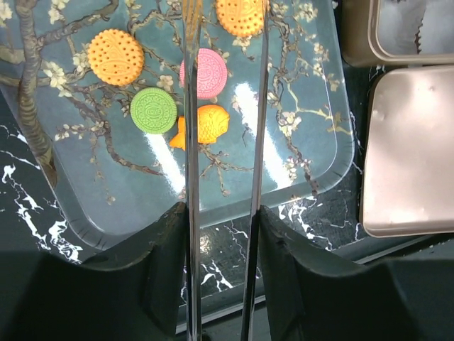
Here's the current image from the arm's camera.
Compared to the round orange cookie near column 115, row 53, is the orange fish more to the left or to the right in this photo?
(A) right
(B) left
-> (A)
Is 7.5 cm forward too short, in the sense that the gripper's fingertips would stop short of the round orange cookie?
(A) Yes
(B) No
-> (A)
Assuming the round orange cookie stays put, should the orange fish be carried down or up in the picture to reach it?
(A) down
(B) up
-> (B)
